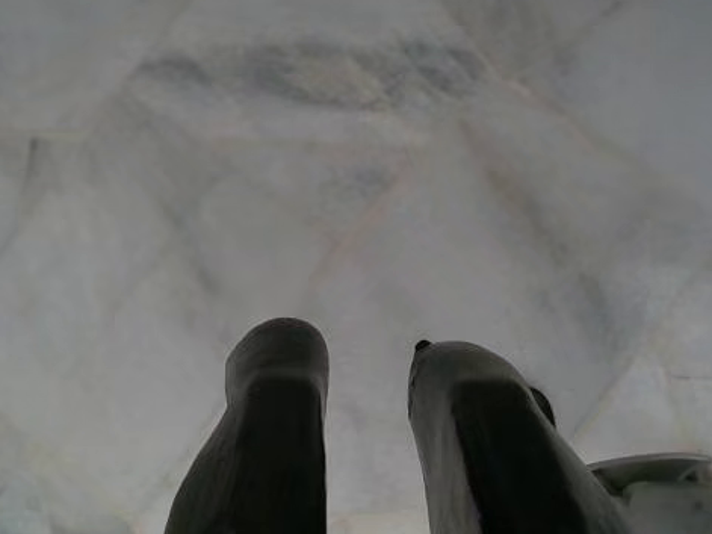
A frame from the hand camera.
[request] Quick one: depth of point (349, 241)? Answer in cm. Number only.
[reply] 67.0
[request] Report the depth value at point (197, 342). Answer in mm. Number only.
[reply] 664
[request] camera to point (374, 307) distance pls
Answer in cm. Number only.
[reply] 66.2
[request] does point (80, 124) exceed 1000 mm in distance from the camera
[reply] nope
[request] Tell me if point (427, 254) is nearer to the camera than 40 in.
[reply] yep
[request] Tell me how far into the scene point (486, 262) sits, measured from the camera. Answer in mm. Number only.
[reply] 665
